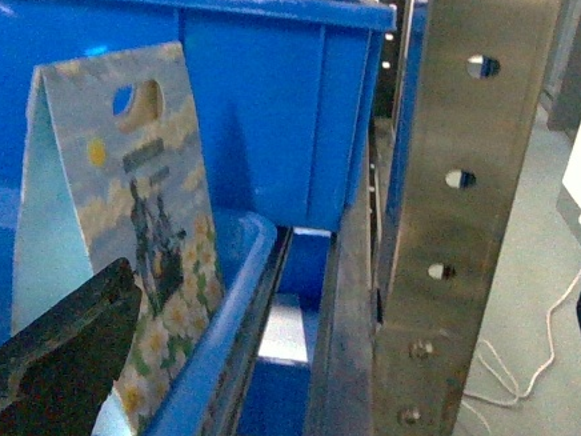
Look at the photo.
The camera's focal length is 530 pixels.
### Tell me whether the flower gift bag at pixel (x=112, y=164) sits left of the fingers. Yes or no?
yes

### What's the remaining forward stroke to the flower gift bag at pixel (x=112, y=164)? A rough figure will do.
4 inches

